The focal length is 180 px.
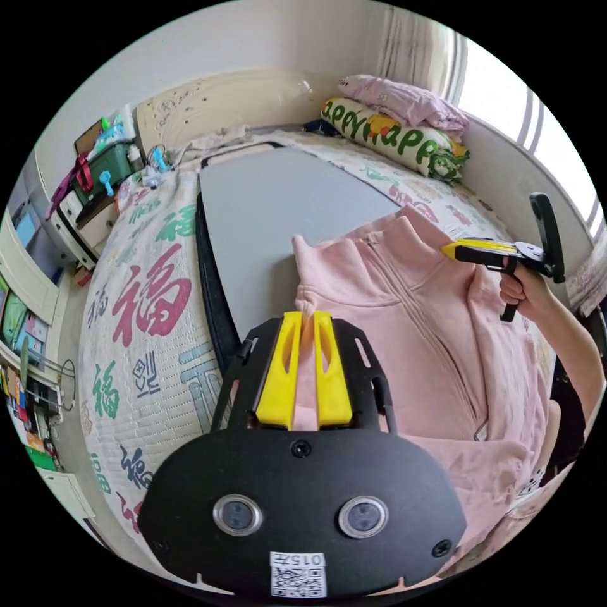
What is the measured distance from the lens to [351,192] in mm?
495

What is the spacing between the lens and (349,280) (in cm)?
30.9

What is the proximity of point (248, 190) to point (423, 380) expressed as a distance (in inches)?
26.90

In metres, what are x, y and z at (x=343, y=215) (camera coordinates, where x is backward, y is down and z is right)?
(-0.425, -0.250, 0.100)

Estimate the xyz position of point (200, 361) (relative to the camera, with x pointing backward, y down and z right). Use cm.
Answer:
(-25.9, 8.6, -17.5)

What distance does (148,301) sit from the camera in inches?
12.22

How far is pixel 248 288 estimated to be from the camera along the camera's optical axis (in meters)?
0.308

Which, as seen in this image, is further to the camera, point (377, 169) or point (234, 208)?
point (377, 169)

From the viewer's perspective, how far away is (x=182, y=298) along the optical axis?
0.316m

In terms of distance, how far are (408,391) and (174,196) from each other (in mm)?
985

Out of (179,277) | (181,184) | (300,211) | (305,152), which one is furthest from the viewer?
(305,152)

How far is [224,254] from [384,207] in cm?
47.6

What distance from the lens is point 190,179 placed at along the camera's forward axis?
2.005 feet

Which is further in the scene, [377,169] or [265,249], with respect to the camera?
[377,169]

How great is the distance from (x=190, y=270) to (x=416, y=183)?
109.9cm

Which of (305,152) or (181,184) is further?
(305,152)

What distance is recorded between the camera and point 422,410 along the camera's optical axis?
0.230m

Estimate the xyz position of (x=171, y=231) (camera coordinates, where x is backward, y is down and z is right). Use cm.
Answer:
(-42.0, -23.9, -41.1)

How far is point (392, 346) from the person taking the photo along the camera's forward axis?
0.277m

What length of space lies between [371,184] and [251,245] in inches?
20.70

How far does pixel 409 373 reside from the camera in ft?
0.844

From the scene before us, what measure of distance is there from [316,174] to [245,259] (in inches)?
19.42

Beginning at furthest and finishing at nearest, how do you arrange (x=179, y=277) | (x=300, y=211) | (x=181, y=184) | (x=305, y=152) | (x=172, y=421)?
(x=305, y=152) > (x=181, y=184) > (x=300, y=211) > (x=179, y=277) > (x=172, y=421)
